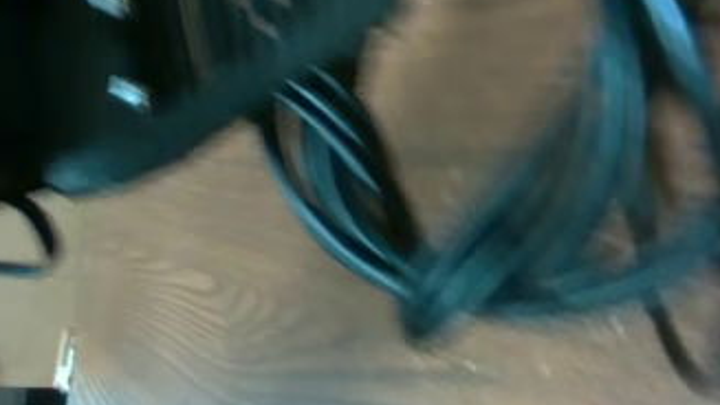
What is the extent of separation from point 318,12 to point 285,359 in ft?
0.954

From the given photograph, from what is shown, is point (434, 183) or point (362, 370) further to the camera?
point (362, 370)

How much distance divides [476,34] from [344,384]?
179 mm

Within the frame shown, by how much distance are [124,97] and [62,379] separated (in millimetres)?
846

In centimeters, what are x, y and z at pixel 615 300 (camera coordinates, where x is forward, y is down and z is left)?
(23.2, 3.1, -7.8)

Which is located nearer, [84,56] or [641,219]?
[84,56]

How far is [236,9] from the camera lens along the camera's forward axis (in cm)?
15.9

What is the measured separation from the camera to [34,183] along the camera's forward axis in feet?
0.508

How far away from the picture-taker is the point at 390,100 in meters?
0.360

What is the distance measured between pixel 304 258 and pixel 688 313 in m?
0.226

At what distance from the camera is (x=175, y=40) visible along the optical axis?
15.8 centimetres

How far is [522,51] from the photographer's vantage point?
29.1 cm

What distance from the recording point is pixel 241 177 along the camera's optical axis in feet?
1.628

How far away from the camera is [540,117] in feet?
0.916

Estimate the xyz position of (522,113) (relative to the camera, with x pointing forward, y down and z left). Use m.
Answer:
(0.287, -0.034, -0.061)

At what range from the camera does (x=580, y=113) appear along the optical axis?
262 mm

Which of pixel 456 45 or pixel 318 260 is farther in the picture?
pixel 318 260

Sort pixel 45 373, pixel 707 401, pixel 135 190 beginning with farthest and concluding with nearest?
pixel 45 373, pixel 135 190, pixel 707 401

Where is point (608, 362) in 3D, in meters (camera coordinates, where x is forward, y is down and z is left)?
(0.242, 0.052, -0.079)

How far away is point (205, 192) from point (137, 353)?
0.670 feet

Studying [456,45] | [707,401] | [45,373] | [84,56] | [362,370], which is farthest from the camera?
[45,373]

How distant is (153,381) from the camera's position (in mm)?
608

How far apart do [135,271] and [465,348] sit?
0.474 metres
